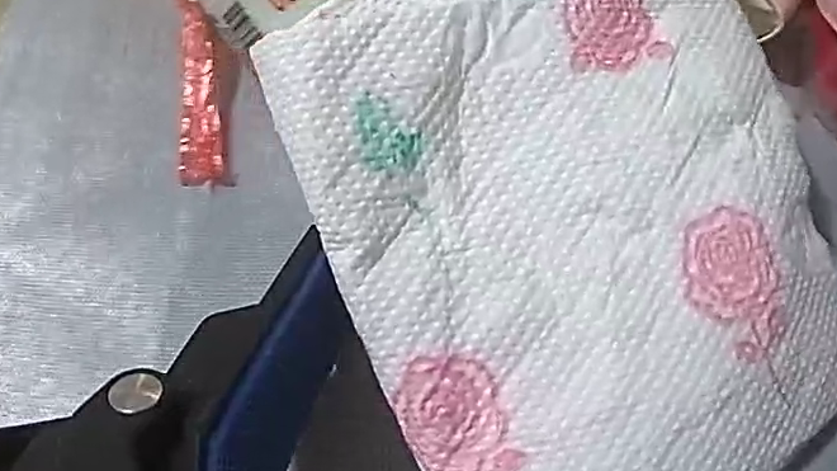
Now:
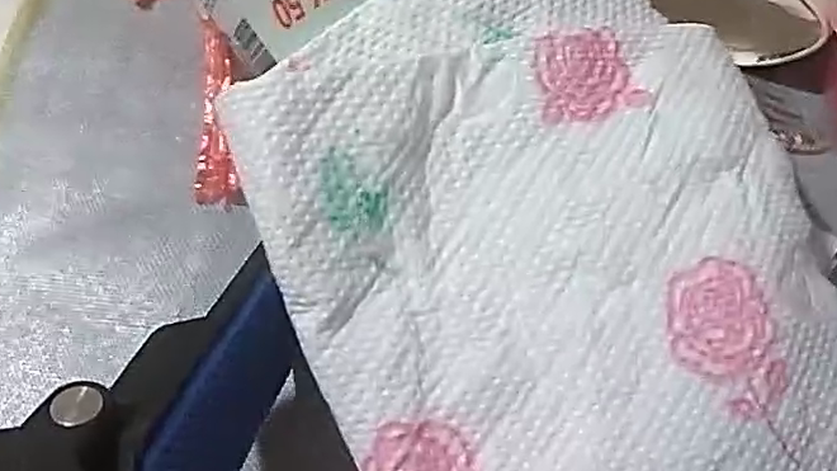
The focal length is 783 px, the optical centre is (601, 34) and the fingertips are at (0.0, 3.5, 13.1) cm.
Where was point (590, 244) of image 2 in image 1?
[612, 189]
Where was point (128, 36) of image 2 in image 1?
[101, 18]
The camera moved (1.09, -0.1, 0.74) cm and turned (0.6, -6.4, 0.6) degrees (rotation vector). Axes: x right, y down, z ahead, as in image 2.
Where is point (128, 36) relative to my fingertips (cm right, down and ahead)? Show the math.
In image 1: (101, 18)
Lens distortion: too large to triangulate
Depth by eye: about 14.1 cm
Right of the camera: about -9.8 cm
Down from the camera: about 0.0 cm
Offset = (right, down, depth) - fingertips = (-9.8, 0.0, 14.1) - (0.0, 3.5, 13.1) = (-9.8, -3.5, 1.0) cm
Would the fingertips close on that exact spot? no
